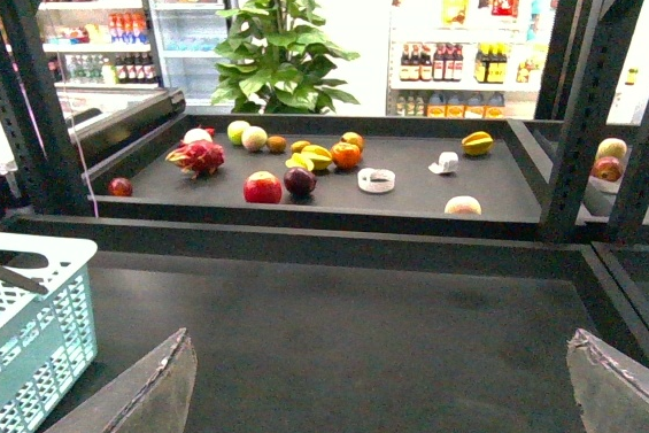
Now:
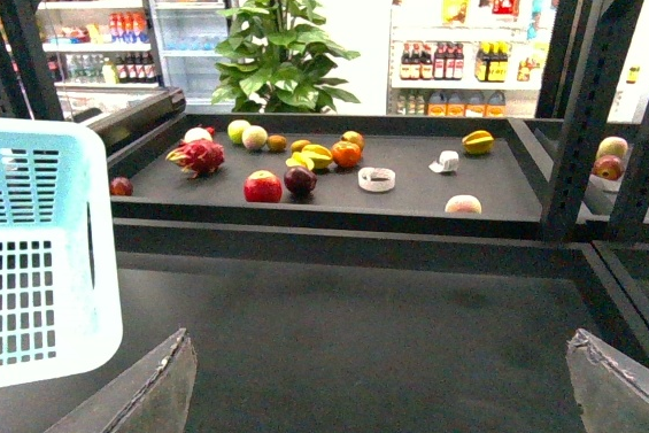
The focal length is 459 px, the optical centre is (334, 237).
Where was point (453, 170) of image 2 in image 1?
[452, 171]
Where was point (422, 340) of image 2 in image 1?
[421, 341]
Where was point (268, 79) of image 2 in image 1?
[267, 80]
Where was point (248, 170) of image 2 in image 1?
[248, 171]
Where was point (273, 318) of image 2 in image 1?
[273, 319]
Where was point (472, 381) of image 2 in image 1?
[472, 382]
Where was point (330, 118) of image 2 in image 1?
[329, 119]
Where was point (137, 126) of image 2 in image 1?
[137, 127]
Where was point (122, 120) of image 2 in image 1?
[122, 120]
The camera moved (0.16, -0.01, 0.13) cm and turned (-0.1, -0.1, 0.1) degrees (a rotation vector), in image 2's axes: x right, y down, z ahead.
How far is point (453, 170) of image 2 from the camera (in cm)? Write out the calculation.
In image 1: (452, 171)
Lens distortion: small
With the camera's turn undone = (452, 171) rotated by (0.1, 0.1, -0.1) degrees = (453, 170)
Disparity in x = 453 - 453 = 0 px, too small to triangulate
Depth ≈ 127.9 cm
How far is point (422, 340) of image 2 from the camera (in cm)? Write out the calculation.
In image 1: (421, 341)
Lens distortion: small
With the camera's turn undone = (421, 341) rotated by (0.1, 0.1, -0.1) degrees = (422, 340)
Disparity in x = 422 - 422 = 0 px, too small to triangulate
Depth ≈ 70.9 cm
